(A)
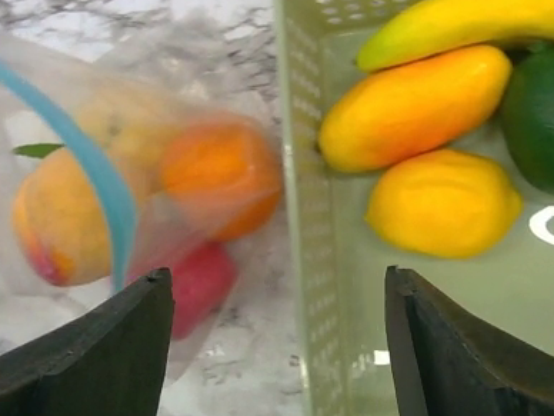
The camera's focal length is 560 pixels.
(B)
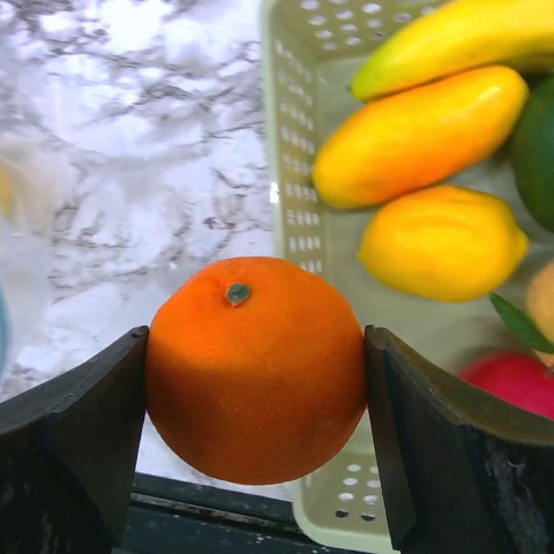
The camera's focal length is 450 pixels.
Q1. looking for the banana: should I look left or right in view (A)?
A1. Right.

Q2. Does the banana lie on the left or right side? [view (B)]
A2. Right.

